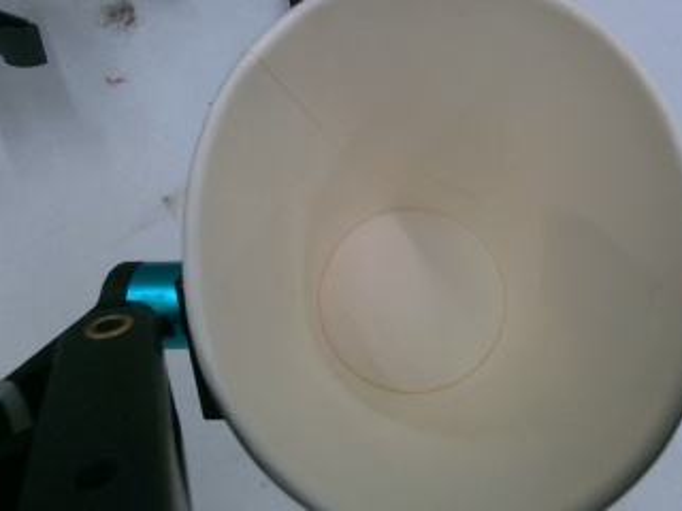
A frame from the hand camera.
What's the depth of the cup near column 442, row 256 in this frame in cm? Use a full sentence. Answer: The distance between the camera and the cup near column 442, row 256 comes out to 11.3 centimetres.
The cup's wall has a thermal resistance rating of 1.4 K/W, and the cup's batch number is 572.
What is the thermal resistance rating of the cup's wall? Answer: The thermal resistance rating of the cup's wall is 1.4 K/W.
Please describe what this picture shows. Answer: The picture shows a view down into an empty, off-white cup above a pale, slightly marked surface, with a black mechanical part bearing a teal section at the left.
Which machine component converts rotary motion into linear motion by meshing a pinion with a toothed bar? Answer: A rack and pinion
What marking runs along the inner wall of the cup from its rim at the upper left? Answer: A thin, straight seam line
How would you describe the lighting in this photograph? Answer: Somewhat dim, with soft shadows
